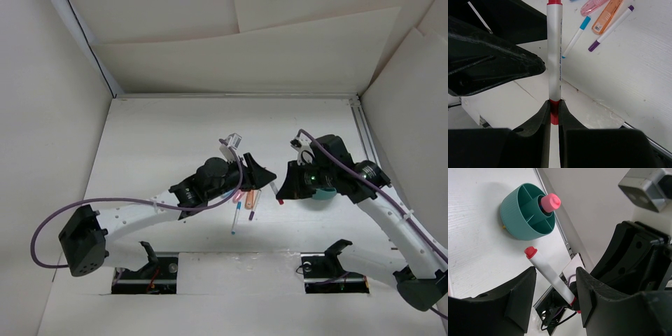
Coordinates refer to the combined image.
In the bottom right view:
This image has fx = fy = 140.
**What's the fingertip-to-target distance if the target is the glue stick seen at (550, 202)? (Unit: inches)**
My estimate: 9.4 in.

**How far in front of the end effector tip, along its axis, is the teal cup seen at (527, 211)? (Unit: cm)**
I'd say 23.9 cm.

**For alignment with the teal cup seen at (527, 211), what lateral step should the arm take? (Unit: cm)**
Best guess: 8.5 cm to the left.

